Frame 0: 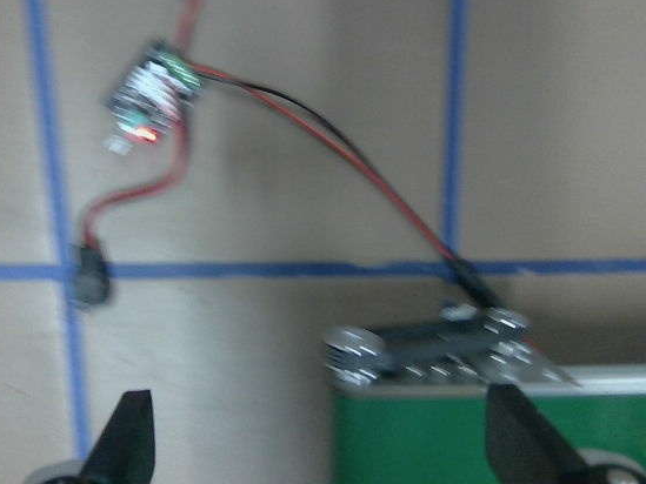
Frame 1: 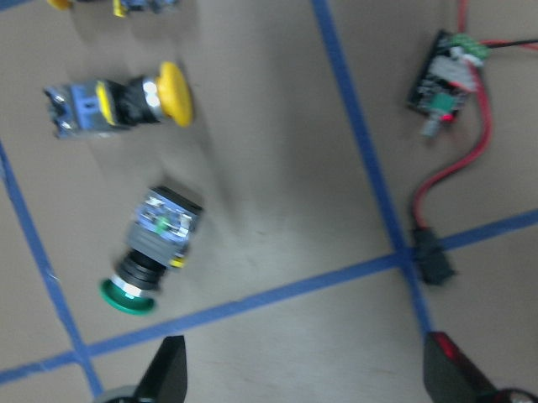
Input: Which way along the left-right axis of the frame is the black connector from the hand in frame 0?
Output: left
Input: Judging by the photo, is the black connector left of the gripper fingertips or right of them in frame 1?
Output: right
